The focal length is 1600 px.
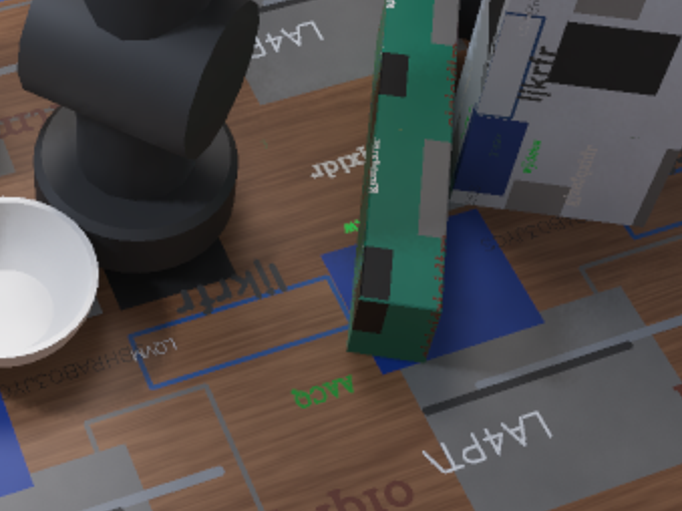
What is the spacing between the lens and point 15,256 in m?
0.764

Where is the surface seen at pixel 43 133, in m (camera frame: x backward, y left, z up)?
(-0.776, 0.146, 0.060)

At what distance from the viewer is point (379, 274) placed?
2.421 feet

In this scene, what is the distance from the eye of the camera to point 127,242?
75.2 cm

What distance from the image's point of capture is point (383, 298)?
0.731 meters

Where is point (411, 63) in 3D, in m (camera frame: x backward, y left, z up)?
(-0.814, -0.035, 0.097)

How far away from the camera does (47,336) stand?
0.744 meters

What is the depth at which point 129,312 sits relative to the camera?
0.764 metres

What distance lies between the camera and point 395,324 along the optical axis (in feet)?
2.441

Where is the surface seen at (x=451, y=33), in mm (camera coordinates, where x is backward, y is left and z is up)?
(-829, -56, 114)

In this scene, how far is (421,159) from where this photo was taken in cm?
77.9

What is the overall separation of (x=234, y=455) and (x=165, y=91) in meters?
0.171

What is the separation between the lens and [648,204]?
815 mm
